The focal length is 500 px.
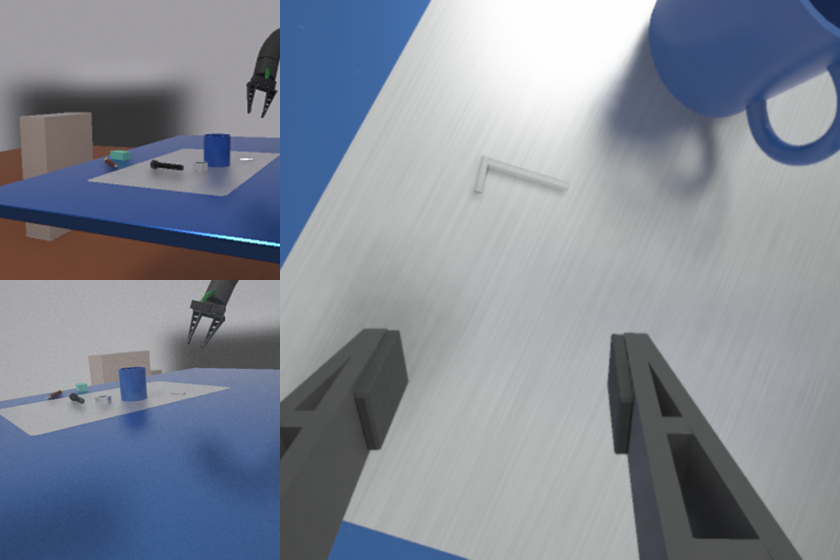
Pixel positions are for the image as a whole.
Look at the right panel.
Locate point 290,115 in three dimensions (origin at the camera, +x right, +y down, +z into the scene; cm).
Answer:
(-11.0, -6.7, 20.3)

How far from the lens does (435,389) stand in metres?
0.221

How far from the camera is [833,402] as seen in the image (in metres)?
0.294

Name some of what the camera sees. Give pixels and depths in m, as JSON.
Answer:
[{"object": "mug", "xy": [773, 58], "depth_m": 0.202}, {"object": "hex key", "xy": [516, 171], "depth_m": 0.228}]

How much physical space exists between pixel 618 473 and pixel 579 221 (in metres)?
0.128

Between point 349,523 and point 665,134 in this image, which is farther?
point 665,134

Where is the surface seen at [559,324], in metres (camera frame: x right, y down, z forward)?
(0.000, 0.022, 0.239)

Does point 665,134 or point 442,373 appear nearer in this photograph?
point 442,373

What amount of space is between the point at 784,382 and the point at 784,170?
0.120 metres

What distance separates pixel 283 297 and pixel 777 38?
0.723 feet

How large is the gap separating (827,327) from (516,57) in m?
0.230

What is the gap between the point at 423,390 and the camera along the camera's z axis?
0.219m

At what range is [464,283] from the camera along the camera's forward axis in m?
0.224

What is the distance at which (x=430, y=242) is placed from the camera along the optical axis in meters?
0.219

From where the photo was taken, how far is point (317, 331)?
8.08 inches

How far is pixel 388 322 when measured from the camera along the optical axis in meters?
0.214

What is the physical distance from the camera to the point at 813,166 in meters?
0.288
